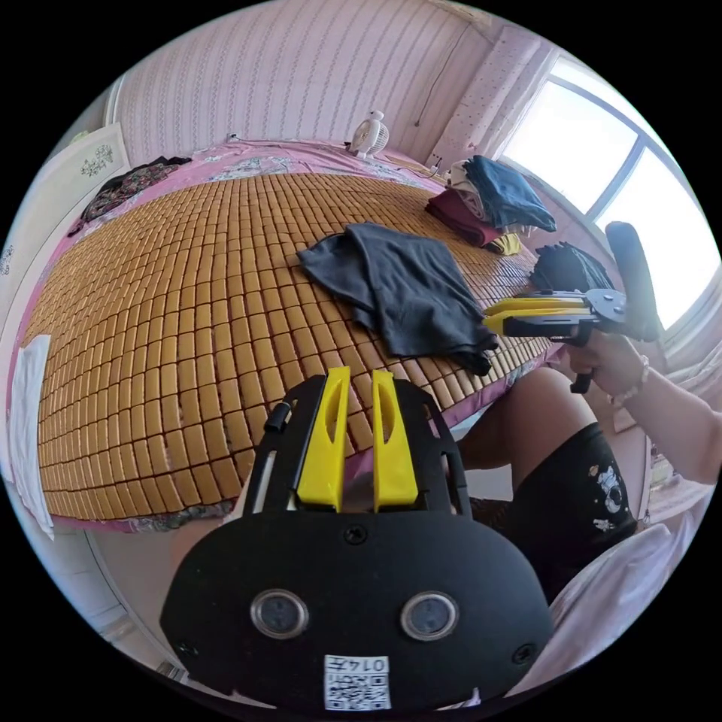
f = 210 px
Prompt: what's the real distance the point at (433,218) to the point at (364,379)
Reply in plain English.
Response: It comes to 69.5 centimetres.

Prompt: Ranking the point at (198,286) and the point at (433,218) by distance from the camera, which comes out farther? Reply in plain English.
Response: The point at (433,218) lies farther out.

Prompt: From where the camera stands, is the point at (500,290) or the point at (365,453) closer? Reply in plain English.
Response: The point at (365,453) is in front.

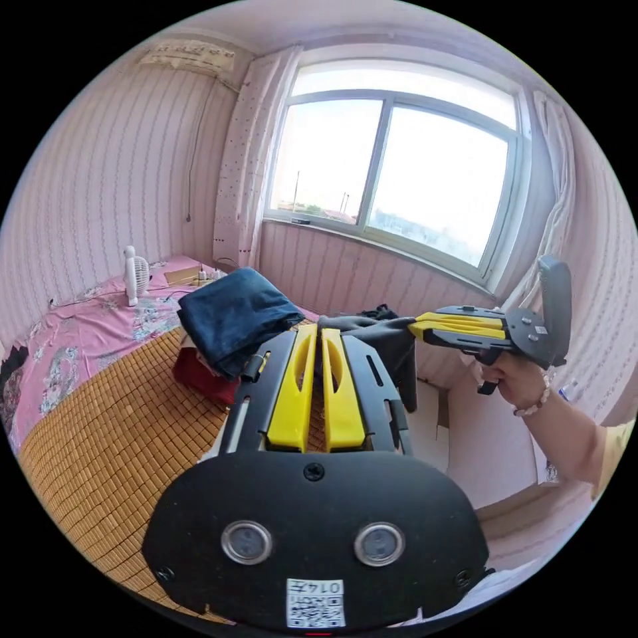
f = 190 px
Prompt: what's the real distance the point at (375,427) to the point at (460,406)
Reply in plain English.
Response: It comes to 162.9 centimetres.

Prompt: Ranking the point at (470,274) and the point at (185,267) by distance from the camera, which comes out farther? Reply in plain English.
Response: The point at (185,267) lies farther out.

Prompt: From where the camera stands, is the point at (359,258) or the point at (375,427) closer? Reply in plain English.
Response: The point at (375,427) is in front.

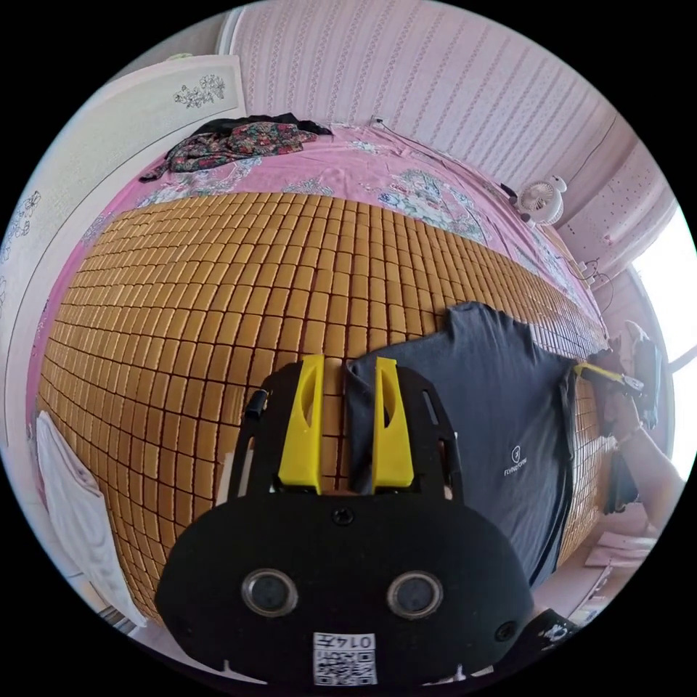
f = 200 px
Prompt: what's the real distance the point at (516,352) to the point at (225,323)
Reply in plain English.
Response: It comes to 48.4 centimetres.

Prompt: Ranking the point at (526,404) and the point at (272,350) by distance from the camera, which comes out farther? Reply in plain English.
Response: The point at (526,404) lies farther out.

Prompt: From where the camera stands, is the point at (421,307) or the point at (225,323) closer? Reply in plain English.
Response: The point at (225,323) is in front.

